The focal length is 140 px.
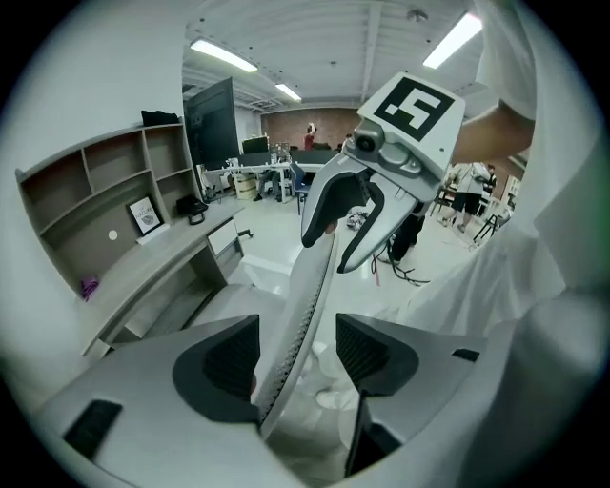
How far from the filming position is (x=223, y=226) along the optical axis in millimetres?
730

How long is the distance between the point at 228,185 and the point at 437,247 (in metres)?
5.022

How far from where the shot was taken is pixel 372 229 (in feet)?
0.392

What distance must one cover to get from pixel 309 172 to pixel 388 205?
2589mm

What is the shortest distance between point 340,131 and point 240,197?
4101 millimetres

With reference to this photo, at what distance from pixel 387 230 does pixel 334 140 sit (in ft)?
18.859

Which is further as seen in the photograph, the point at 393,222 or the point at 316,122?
the point at 316,122

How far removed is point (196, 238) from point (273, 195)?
300.8 centimetres

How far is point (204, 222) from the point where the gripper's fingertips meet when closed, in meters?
0.797

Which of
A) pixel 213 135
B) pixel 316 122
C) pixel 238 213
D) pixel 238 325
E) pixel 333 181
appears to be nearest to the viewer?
pixel 238 325

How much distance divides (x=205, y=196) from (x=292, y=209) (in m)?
1.562

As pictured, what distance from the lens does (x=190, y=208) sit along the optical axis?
0.739m

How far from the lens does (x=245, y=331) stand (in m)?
0.073

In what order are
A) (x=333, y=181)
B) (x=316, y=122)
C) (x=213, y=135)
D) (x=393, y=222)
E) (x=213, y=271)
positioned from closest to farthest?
(x=393, y=222), (x=333, y=181), (x=213, y=271), (x=213, y=135), (x=316, y=122)

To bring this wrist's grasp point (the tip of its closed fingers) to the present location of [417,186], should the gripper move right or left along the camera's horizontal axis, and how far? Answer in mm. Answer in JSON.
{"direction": "right", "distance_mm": 93}

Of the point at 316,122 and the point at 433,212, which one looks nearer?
the point at 433,212

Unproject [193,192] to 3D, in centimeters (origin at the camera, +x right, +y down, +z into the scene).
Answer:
(-75.0, -35.5, 80.8)

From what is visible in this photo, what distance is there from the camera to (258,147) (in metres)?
2.429

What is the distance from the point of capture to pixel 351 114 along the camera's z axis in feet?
12.366

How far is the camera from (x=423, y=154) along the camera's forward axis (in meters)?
0.081

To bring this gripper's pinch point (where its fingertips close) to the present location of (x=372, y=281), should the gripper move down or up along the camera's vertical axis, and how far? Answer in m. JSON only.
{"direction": "down", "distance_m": 0.291}

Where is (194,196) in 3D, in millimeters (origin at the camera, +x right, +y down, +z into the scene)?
(-738, -322, 820)

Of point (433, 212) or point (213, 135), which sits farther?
point (433, 212)

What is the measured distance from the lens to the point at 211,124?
0.918 m

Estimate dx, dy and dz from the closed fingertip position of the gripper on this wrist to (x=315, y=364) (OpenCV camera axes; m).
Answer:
(0.065, 0.693, 0.623)

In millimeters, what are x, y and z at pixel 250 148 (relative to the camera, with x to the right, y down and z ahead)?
(-1064, -1929, 2483)

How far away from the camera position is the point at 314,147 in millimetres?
2675
